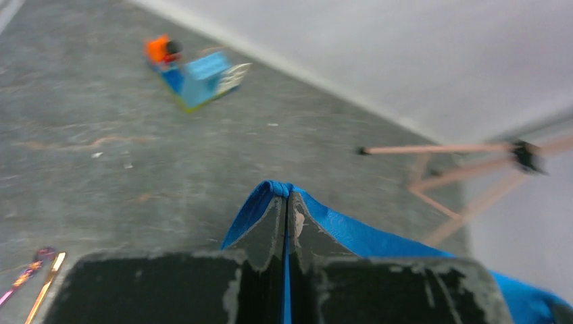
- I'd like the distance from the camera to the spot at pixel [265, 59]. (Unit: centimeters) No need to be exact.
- From the lens, the spot at pixel [265, 59] is about 68cm away.
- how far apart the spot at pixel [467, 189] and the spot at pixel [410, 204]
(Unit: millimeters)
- From the spot at pixel [467, 189] to the spot at pixel [410, 204] it is 275mm.
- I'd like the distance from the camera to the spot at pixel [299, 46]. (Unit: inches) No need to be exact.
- Seen from the camera, the spot at pixel [299, 46] lies at a depth of 26in.
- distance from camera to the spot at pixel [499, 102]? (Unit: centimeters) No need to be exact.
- The spot at pixel [499, 102] has a depth from the camera of 73cm.
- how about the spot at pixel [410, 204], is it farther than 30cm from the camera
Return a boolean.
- true
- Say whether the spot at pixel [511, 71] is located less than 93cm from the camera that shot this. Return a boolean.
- true
